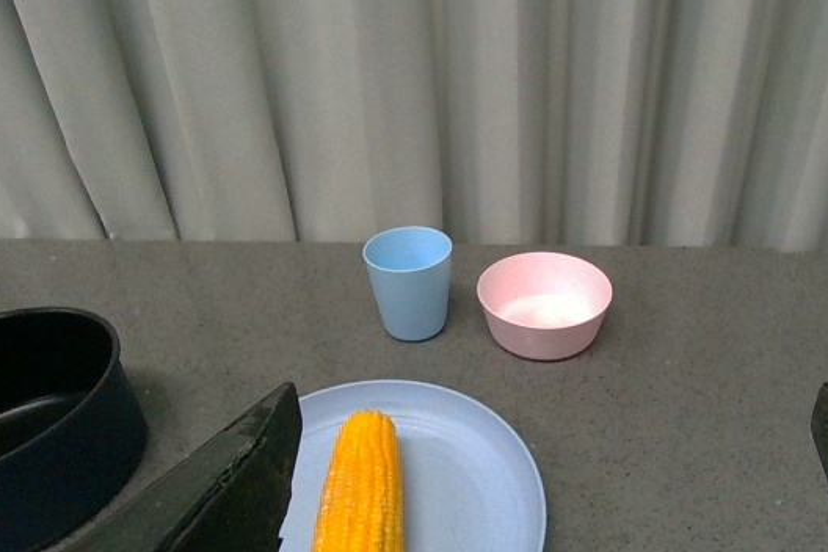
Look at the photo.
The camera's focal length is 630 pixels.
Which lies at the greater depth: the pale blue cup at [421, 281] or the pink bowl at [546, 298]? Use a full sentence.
Comparing the pale blue cup at [421, 281] with the pink bowl at [546, 298], the object at greater depth is the pink bowl.
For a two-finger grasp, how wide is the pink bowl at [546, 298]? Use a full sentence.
Measured across, the pink bowl at [546, 298] comes to 4 in.
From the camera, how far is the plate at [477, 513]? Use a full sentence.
The camera is separated from the plate at [477, 513] by 16 in.
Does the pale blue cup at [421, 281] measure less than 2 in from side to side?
No.
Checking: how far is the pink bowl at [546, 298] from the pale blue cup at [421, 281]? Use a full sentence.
The real-world distance between the pink bowl at [546, 298] and the pale blue cup at [421, 281] is approximately 6 in.
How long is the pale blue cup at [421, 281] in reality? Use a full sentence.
The maximum extent of the pale blue cup at [421, 281] is roughly 4 in.
